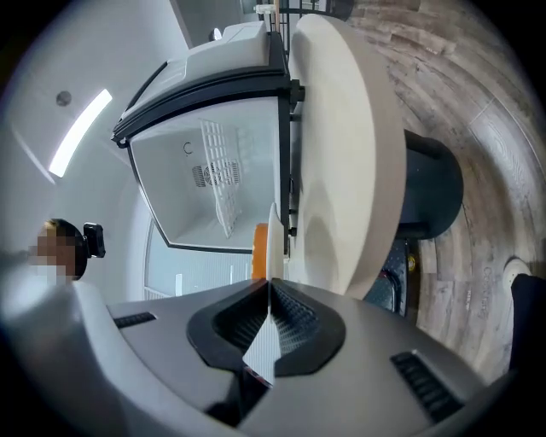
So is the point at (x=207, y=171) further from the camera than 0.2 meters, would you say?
Yes
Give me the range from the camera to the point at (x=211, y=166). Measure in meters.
Around 0.309 meters
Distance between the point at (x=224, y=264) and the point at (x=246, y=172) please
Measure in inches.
Around 37.2 inches
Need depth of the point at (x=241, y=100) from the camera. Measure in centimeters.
Around 19.3 centimeters
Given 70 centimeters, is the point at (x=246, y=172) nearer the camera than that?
Yes
